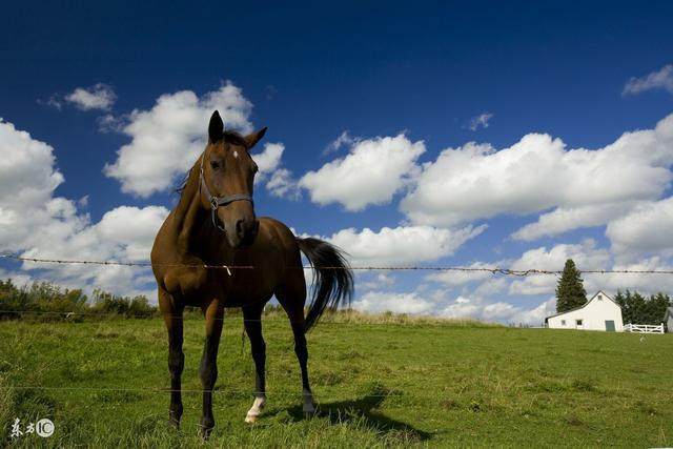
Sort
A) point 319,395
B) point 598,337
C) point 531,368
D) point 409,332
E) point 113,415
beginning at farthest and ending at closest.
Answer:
point 598,337, point 409,332, point 531,368, point 319,395, point 113,415

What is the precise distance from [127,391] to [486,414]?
5.61 m

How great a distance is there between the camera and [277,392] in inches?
310

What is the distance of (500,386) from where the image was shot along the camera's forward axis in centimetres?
878

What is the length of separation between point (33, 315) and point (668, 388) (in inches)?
684

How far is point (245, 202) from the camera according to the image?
4.32 meters

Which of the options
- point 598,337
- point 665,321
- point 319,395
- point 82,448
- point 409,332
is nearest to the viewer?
point 82,448

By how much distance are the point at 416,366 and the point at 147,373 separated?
600 cm

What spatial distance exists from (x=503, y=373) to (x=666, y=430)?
397 cm

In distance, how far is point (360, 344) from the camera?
15.6 metres

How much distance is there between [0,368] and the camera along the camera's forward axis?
25.4 ft

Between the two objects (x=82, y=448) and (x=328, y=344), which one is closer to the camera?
(x=82, y=448)

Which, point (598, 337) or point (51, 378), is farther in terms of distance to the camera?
point (598, 337)

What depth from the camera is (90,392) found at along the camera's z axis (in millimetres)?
7535

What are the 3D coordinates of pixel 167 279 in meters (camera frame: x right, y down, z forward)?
(-1.74, 0.56, 4.92)

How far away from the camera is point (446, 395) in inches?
324

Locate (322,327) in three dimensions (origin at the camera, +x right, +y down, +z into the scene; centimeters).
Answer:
(-61, 442, 2044)

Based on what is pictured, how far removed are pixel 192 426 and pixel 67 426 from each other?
2070mm

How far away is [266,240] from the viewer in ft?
22.7

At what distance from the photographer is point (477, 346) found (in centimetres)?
1655

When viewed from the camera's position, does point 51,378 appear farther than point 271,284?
Yes

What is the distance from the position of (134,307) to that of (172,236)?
44.9 feet

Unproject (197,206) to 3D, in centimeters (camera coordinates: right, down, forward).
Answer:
(-144, -19, 495)
